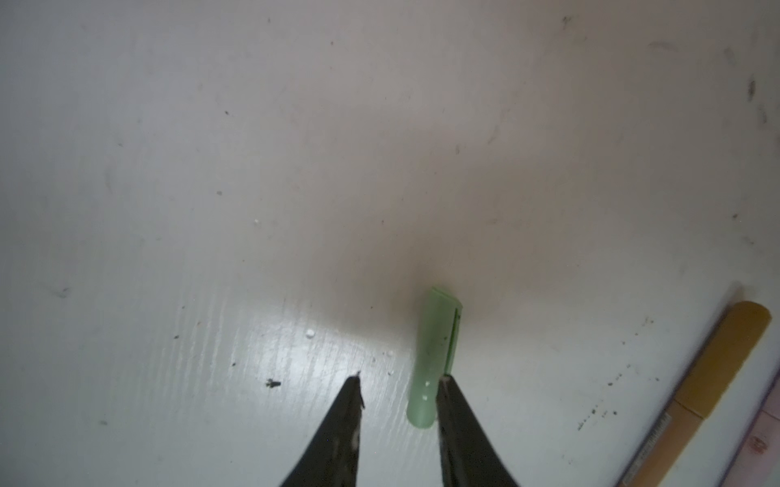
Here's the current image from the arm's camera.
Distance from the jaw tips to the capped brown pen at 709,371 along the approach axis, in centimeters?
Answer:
Approximately 3.4 cm
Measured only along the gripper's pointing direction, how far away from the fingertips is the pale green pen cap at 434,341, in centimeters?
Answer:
Approximately 2.9 cm
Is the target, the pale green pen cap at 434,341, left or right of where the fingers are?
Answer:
Right
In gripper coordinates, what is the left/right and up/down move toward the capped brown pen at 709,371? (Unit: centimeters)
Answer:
15.8 cm to the right and 3.1 cm down
